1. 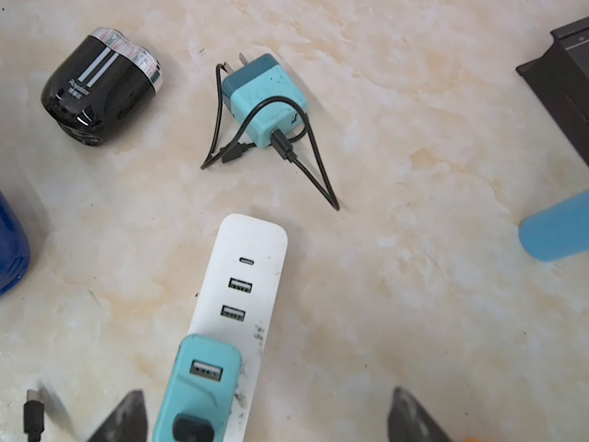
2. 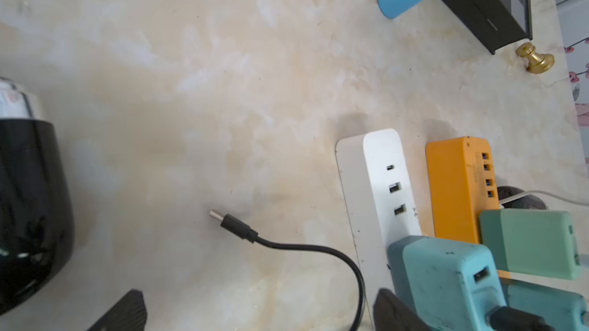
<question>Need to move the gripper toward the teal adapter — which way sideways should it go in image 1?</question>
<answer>left</answer>
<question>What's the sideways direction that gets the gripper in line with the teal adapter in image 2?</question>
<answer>right</answer>
